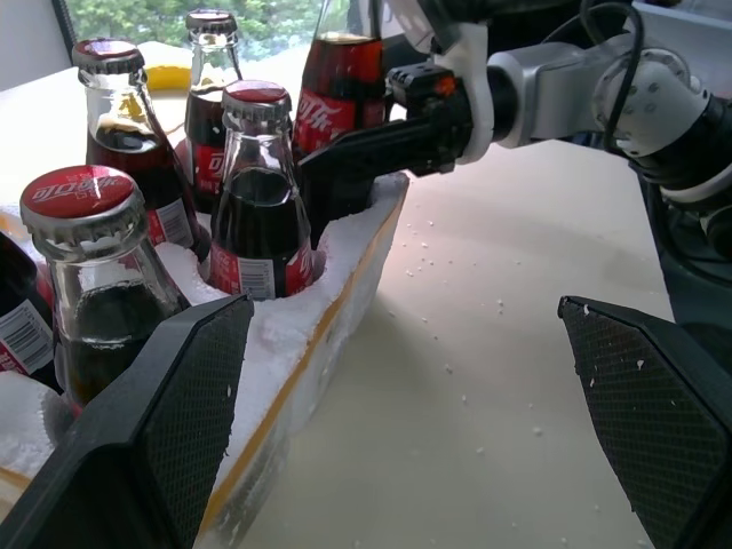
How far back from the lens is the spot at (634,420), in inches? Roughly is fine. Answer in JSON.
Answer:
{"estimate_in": 3}
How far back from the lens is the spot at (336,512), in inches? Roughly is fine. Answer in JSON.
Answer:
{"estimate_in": 9}
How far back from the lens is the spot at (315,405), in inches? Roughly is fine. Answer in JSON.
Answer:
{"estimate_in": 10}
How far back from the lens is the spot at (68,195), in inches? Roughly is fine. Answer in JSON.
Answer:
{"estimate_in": 5}
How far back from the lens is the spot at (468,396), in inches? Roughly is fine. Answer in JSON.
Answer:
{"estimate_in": 12}
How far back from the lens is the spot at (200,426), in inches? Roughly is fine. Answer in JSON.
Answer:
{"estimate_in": 3}
